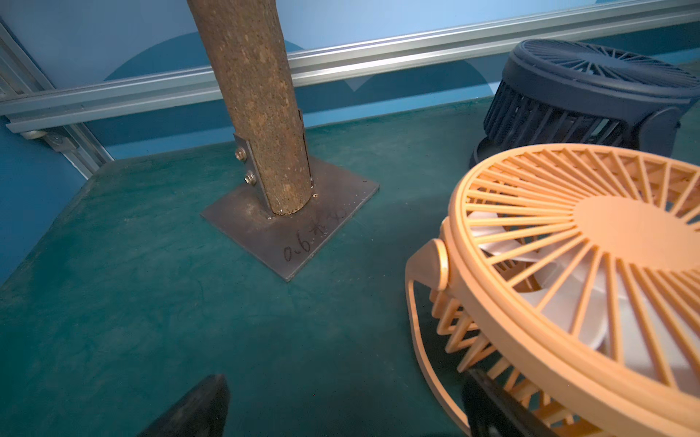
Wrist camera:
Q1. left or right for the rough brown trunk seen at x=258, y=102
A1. Left

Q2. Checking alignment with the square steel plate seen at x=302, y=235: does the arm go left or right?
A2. Left

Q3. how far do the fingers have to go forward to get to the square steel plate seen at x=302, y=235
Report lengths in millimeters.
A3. Roughly 144 millimeters

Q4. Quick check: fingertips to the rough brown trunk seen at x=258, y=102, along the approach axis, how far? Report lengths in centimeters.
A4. Roughly 13.3 centimeters

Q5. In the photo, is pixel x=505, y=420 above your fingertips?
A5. No

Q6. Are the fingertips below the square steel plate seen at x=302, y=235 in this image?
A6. Yes

